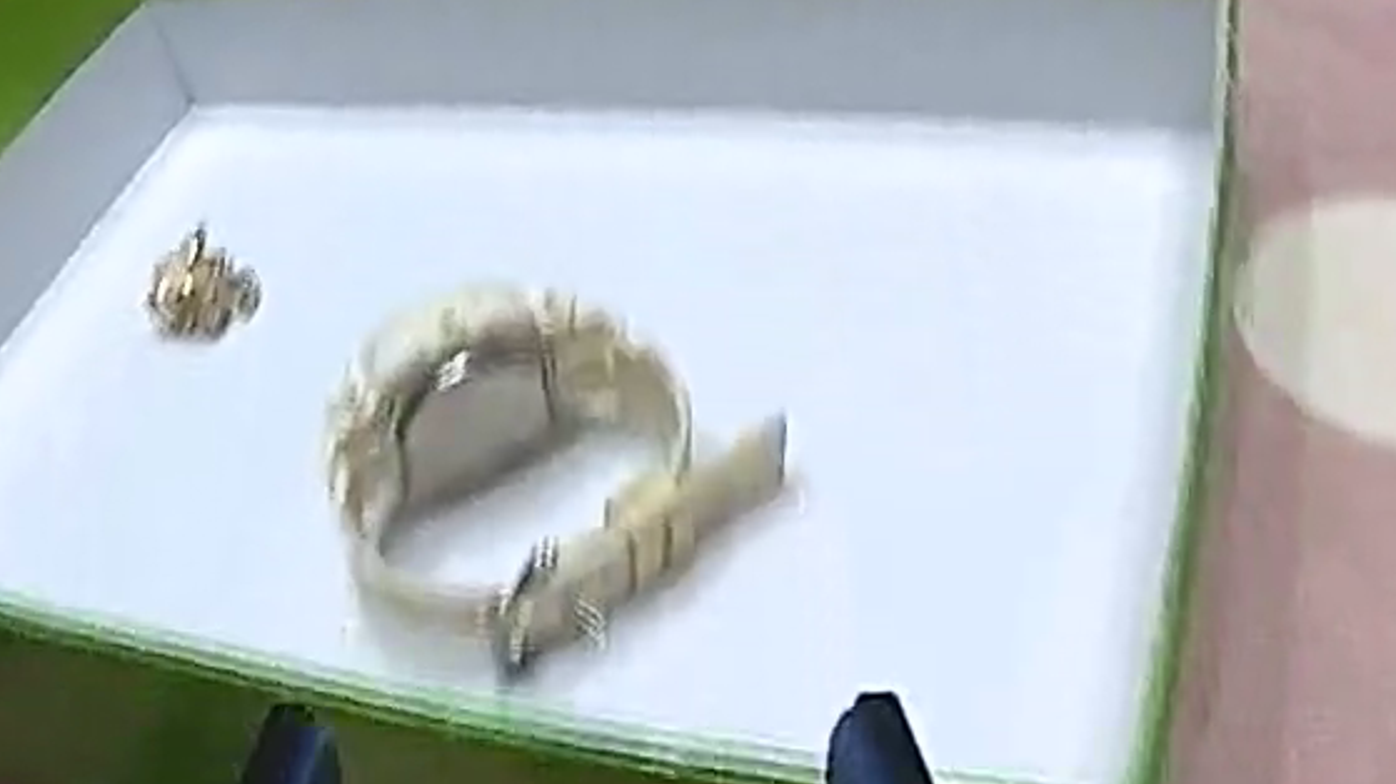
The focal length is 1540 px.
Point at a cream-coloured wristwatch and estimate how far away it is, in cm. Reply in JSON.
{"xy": [468, 390], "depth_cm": 26.7}
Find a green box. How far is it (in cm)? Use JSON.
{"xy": [772, 18], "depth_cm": 32.9}
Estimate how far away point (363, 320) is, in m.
0.331
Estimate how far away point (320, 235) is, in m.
0.357
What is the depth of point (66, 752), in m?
0.224
